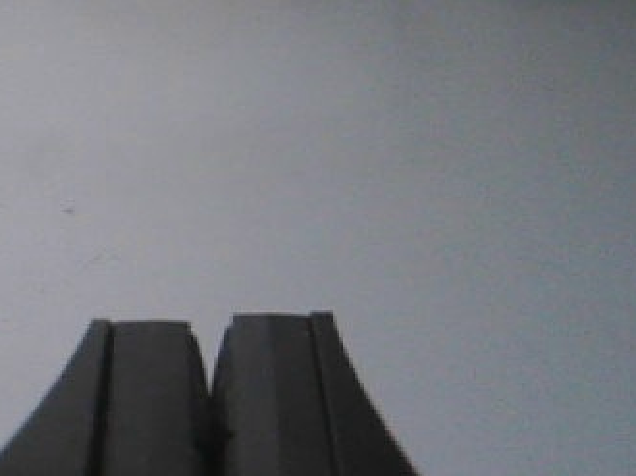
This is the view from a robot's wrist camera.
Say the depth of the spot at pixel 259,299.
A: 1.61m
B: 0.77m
A
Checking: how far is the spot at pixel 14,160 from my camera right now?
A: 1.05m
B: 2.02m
B
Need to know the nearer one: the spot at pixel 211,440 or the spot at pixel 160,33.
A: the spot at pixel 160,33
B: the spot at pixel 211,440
B
